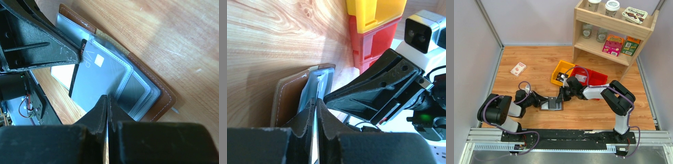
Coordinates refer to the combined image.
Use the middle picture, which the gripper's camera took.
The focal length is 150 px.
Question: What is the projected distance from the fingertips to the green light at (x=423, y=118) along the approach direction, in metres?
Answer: 0.040

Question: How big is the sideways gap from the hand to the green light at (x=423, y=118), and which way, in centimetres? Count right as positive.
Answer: 19.9

